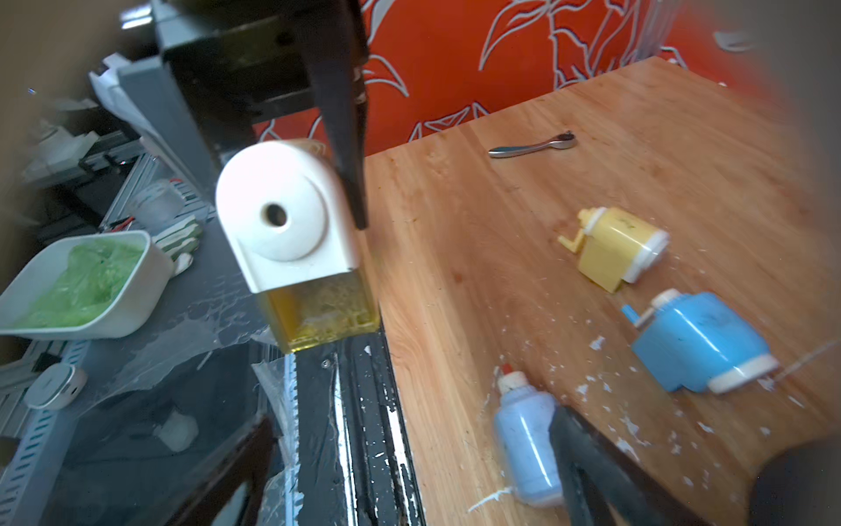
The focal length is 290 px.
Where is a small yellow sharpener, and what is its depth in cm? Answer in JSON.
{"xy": [623, 243], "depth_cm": 31.3}
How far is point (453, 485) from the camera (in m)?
0.280
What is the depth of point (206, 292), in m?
0.486
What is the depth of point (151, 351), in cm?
43.7
